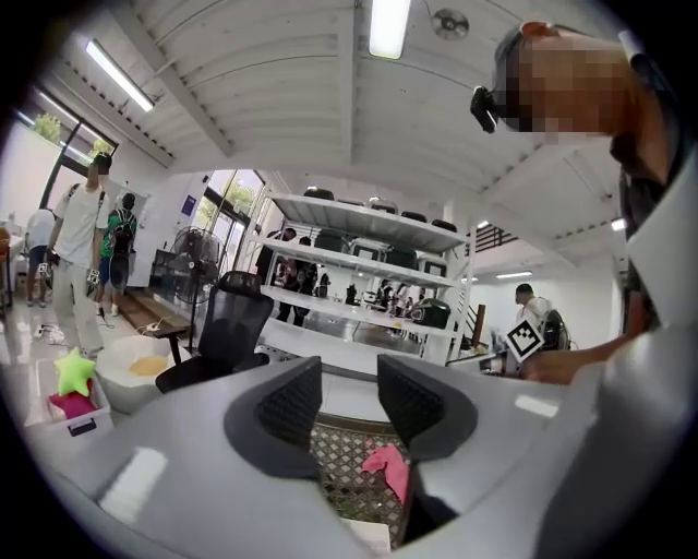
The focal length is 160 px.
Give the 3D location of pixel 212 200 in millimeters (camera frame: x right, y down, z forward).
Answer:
(-3928, -2181, 3552)

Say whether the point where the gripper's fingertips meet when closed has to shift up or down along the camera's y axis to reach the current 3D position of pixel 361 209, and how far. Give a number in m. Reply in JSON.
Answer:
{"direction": "up", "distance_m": 0.612}

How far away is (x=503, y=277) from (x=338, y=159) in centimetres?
550.8

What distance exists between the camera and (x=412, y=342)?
3.965 m

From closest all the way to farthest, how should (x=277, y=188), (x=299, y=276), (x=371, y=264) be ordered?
(x=371, y=264) < (x=299, y=276) < (x=277, y=188)

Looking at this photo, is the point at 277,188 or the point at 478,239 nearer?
the point at 478,239

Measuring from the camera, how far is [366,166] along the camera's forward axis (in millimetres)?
1841

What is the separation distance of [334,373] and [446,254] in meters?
1.895

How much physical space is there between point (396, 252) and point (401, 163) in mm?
1316

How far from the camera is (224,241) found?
4.577 meters

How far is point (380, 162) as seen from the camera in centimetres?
181.8

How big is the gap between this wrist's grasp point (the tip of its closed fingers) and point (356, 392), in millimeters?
1744

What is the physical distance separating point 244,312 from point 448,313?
1.626 meters

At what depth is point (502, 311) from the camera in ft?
12.468

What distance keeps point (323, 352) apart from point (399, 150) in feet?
7.529

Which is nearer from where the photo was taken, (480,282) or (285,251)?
(285,251)

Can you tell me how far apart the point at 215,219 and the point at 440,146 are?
5633 mm

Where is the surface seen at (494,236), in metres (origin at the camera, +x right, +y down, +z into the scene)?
(4.147, -1.184, 3.764)

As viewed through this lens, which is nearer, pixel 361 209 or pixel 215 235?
pixel 361 209

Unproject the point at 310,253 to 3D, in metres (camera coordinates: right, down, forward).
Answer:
(-0.329, -0.190, 1.291)

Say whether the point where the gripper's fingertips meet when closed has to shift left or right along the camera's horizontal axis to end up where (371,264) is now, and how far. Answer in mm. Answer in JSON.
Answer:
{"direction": "right", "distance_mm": 147}

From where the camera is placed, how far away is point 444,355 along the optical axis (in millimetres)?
1531

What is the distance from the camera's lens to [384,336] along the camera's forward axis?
396.5 cm

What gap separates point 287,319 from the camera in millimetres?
2538

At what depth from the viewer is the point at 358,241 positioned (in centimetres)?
147.5

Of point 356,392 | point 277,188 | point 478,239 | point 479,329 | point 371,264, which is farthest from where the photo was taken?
point 277,188

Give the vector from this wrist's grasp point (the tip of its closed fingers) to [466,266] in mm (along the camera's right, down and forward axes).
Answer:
(1052, -149, 1216)
